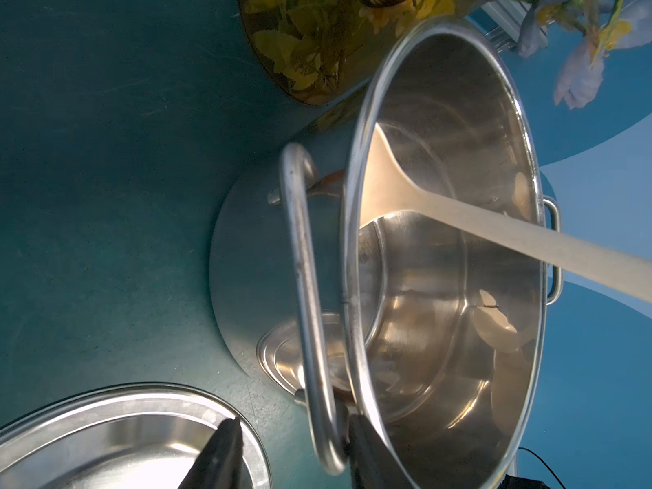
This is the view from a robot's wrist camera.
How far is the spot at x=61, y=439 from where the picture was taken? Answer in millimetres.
153 mm.
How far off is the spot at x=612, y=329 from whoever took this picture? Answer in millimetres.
Approximately 579 mm.
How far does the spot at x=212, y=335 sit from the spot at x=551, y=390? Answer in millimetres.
Roughly 766 mm.
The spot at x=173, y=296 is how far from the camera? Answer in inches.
Its depth is about 8.2 in.
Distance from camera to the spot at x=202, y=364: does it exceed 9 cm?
Yes.
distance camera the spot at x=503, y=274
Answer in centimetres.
28.2 cm from the camera.
